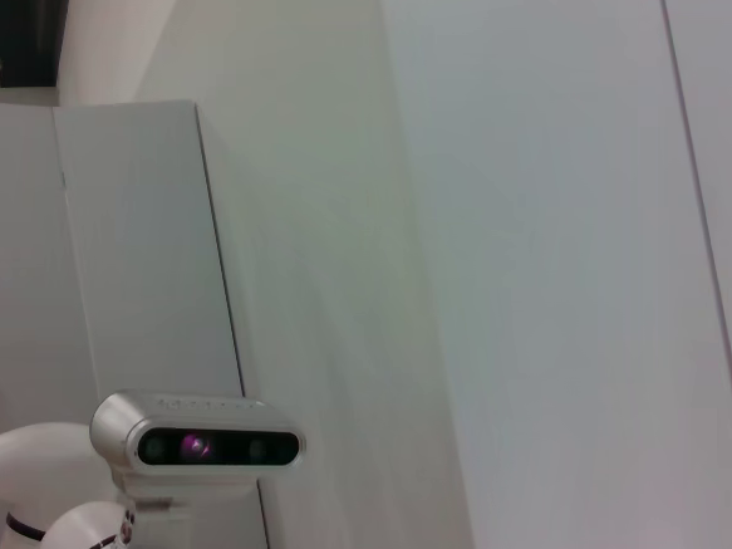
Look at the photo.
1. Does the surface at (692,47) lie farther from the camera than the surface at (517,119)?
No.
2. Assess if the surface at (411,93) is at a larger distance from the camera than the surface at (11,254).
No.
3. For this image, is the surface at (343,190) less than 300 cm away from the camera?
Yes.
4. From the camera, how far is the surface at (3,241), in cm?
170 cm.
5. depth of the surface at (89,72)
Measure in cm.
311 cm.
